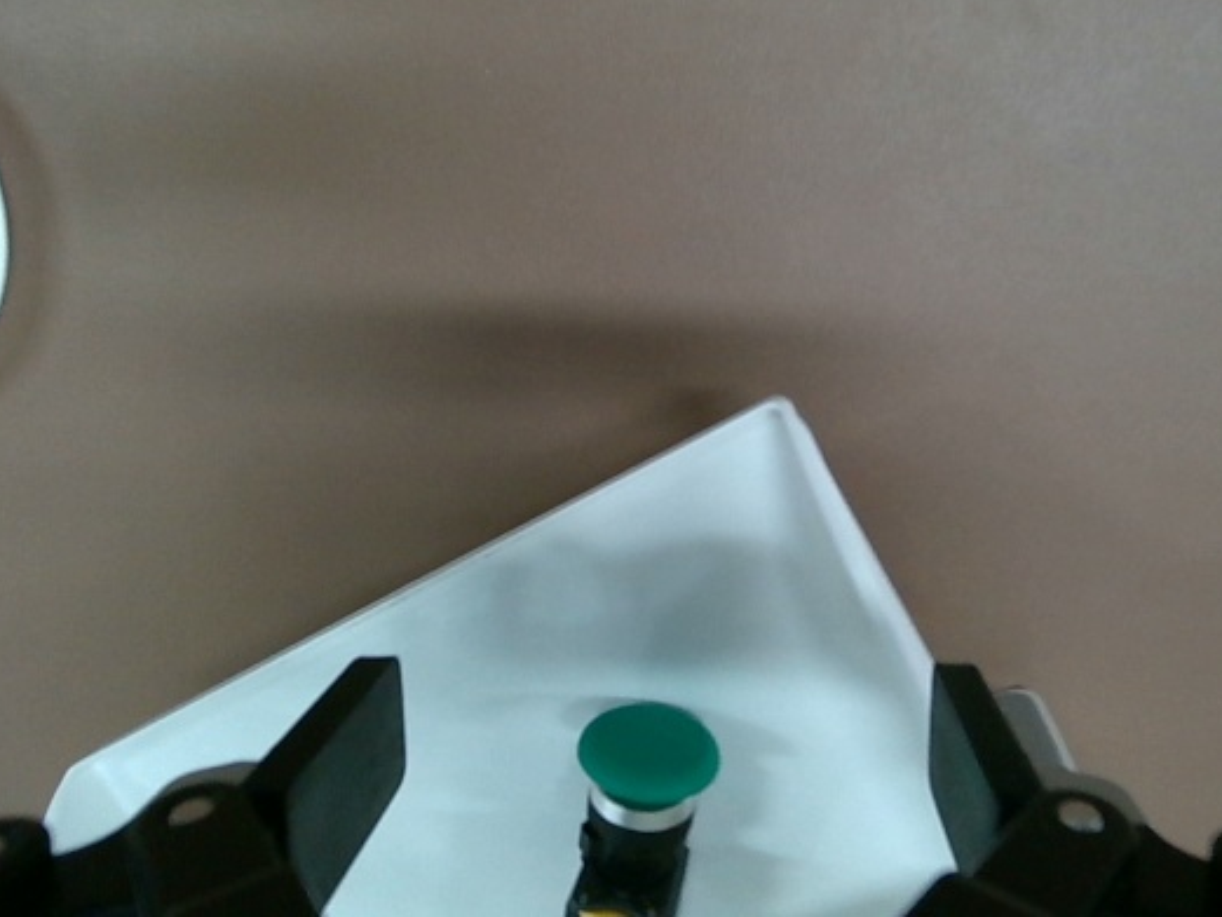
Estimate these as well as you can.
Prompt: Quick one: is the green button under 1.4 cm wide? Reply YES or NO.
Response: NO

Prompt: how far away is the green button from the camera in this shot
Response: It's 24.3 cm away.

